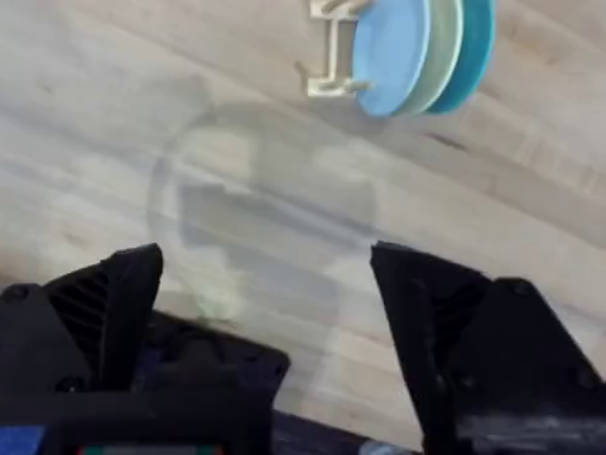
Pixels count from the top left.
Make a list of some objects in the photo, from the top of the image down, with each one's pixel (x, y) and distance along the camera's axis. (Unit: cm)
1. blue plate: [479, 29], 33.9 cm
2. pale green plate: [445, 34], 34.1 cm
3. blue plate: [392, 37], 36.7 cm

